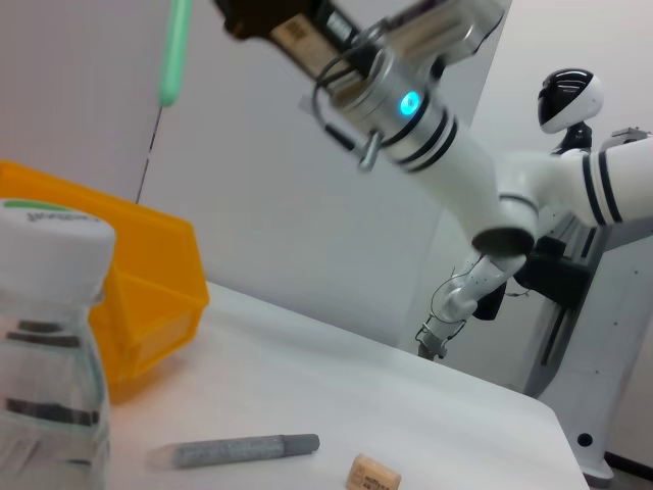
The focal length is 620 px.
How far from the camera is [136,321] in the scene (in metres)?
0.535

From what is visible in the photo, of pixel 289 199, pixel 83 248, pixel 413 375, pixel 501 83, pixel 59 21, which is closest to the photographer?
pixel 83 248

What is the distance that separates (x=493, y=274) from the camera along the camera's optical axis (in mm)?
1814

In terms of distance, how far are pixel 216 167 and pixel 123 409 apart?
45.1cm

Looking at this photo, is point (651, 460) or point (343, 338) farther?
point (651, 460)

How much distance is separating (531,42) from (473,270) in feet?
3.538

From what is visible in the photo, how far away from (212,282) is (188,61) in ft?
0.970

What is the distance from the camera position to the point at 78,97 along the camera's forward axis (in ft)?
2.162

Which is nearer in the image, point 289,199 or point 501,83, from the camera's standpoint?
point 289,199

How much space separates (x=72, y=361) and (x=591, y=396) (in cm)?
197.4

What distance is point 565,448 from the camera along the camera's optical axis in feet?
2.046

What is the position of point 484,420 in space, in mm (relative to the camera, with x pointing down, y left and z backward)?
(175, -167, -635)

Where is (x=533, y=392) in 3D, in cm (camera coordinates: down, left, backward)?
(44.7, -65.9, -193.6)

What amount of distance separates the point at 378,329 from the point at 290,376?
0.801ft

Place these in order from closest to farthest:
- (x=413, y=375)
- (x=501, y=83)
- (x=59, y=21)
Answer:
(x=59, y=21) < (x=413, y=375) < (x=501, y=83)

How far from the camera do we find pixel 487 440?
585mm

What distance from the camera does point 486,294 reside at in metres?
1.856

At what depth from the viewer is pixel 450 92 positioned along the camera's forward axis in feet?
2.502

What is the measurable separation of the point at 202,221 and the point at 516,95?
1913 mm

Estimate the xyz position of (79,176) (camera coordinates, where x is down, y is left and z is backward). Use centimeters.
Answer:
(-8.2, 27.4, -71.3)

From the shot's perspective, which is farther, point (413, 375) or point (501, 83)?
point (501, 83)

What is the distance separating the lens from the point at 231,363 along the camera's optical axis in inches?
22.90

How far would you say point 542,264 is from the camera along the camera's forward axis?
187.8 centimetres
